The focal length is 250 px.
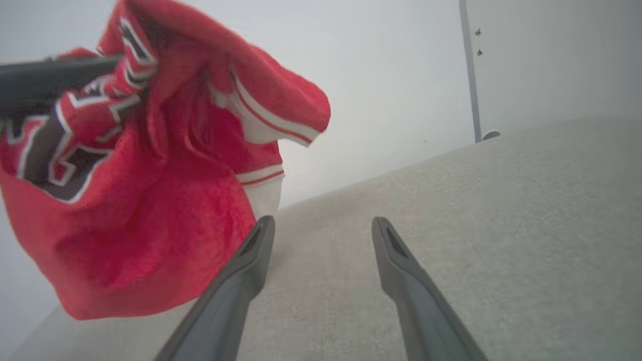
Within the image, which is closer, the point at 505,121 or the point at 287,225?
the point at 287,225

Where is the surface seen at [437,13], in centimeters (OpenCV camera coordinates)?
(21.1, -30.1, 44.2)

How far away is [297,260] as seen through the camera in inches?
11.04

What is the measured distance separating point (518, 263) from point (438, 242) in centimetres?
6.0

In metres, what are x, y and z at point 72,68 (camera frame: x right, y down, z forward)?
(-0.140, -0.063, 0.135)

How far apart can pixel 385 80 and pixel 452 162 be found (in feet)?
0.778

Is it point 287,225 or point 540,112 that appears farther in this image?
point 540,112

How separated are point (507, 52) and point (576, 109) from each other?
22.4cm

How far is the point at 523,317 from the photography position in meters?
0.154

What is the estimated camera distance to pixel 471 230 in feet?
0.741

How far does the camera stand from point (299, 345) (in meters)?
0.196

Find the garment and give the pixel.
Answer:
(150, 211)

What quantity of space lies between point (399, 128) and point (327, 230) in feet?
1.066

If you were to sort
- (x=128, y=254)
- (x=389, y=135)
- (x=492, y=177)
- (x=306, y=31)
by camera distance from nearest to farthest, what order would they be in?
(x=128, y=254), (x=492, y=177), (x=306, y=31), (x=389, y=135)

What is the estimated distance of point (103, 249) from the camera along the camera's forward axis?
0.493 ft

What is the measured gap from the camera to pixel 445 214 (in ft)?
0.835

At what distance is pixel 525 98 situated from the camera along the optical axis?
1.795 ft

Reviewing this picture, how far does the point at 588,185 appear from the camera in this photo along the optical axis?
0.222m
